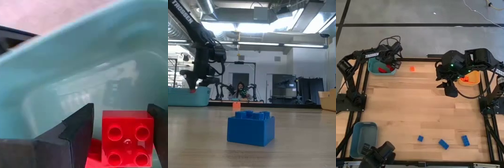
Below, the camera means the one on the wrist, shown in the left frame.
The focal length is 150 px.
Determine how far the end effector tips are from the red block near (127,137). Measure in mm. The red block near (127,137) sits 22 mm from the gripper's fingertips.
